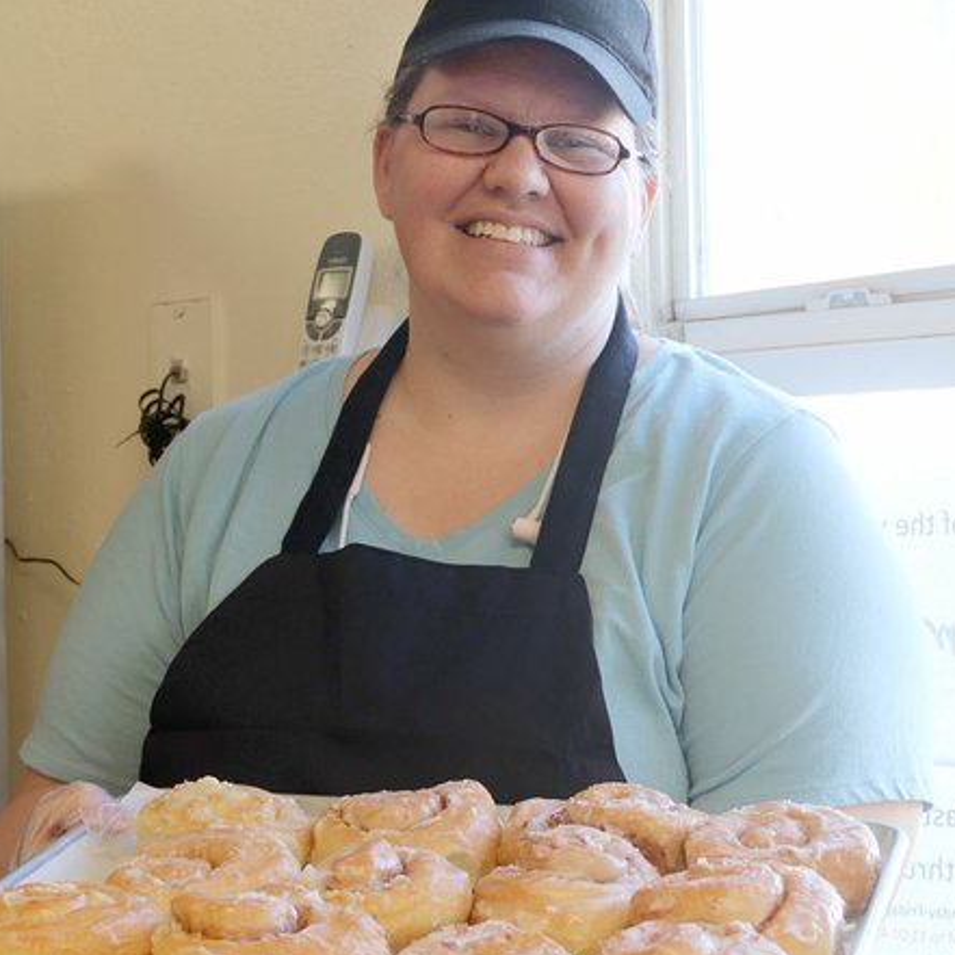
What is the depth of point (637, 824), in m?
1.163
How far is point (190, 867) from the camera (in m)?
1.137
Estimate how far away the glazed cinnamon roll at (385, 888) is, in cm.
110.8
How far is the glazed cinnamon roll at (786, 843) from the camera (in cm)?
111.2
